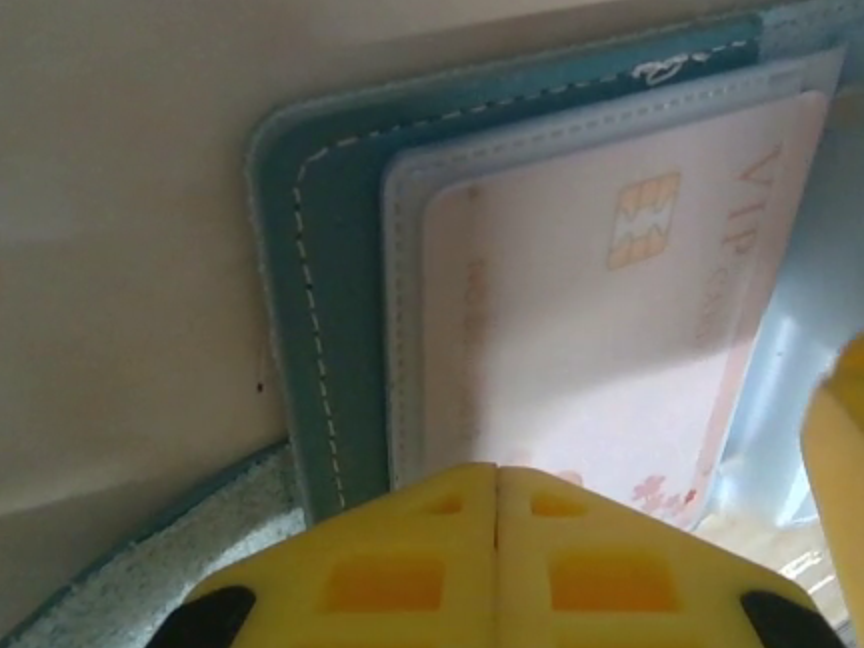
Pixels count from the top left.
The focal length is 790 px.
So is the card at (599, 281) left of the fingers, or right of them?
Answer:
Right
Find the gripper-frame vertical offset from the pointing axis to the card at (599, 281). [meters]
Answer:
Up: 0.026m
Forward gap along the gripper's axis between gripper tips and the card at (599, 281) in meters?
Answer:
0.008m
